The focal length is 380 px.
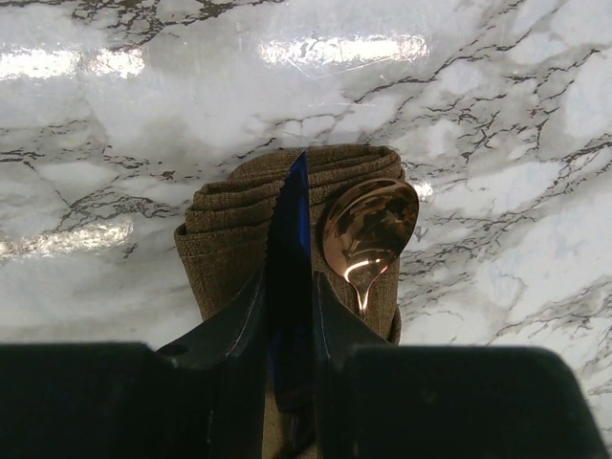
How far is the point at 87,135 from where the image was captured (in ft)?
0.44

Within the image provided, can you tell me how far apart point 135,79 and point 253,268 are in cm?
7.9

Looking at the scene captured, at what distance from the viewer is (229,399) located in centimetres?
6.2

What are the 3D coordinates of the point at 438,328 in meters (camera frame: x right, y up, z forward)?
(0.075, -0.055, 0.216)

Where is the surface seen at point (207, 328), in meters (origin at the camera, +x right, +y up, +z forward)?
(-0.024, -0.023, 0.091)

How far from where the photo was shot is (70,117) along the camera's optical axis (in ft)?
0.43

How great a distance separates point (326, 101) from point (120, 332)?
0.438 feet

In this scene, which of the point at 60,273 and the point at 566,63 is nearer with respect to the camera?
the point at 60,273

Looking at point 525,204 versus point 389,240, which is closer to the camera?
point 389,240

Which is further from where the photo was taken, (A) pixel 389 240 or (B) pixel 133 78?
(A) pixel 389 240

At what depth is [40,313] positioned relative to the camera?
0.15m

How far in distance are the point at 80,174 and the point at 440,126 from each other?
15.0cm

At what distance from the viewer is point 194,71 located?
13.5cm

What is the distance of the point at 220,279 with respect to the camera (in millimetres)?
141

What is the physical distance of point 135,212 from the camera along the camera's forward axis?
5.82 inches

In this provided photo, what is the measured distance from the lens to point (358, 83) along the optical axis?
0.497 feet

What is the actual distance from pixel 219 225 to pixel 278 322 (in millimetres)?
41

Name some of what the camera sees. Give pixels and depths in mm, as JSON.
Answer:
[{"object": "blue-handled utensil", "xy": [290, 229], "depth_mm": 129}]
